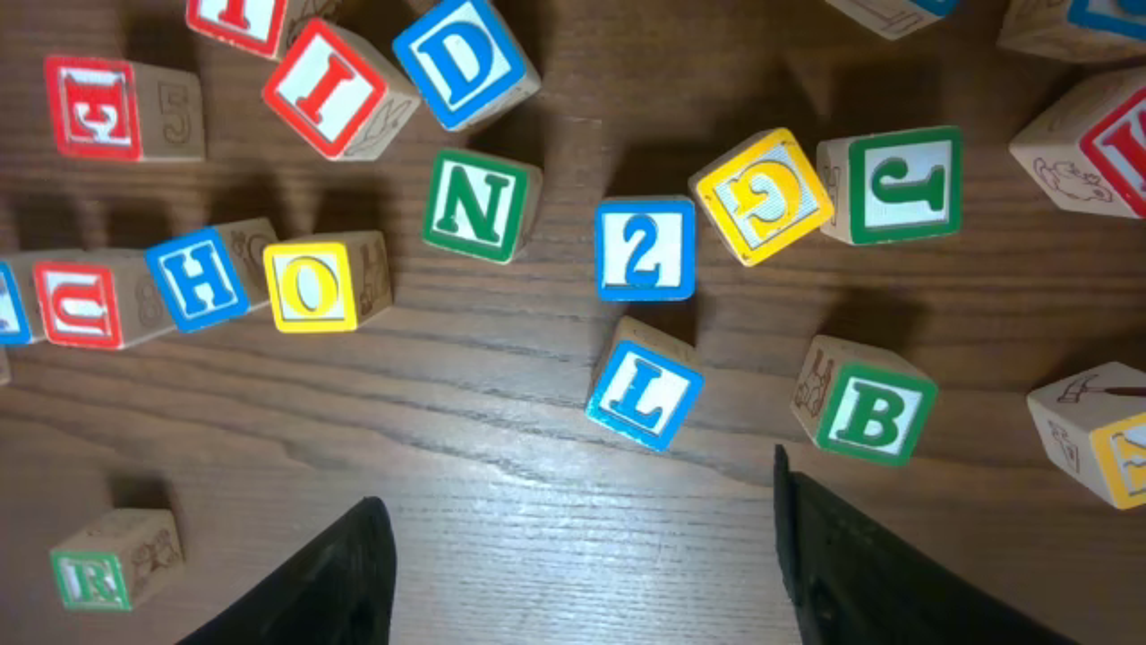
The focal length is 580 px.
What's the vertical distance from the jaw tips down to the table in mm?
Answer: 125 millimeters.
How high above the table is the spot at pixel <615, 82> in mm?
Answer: 0 millimeters.
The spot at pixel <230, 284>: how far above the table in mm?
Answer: 30 millimeters.
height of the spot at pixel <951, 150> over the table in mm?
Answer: 30 millimeters.
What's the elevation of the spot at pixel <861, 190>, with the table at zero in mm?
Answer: 30 millimeters.
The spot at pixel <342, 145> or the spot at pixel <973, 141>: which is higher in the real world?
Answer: The spot at pixel <342, 145>.
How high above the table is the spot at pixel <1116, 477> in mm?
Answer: 31 millimeters.
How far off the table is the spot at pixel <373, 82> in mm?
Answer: 30 millimeters.
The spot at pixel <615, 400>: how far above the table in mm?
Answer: 30 millimeters.
